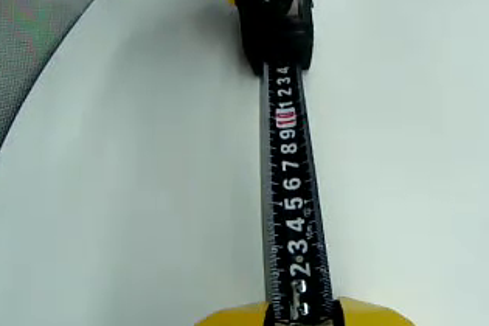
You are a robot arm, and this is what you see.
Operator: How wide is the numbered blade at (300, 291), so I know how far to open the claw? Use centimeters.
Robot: About 2.2 centimeters.
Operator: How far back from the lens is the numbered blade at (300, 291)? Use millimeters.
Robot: About 112 millimeters.
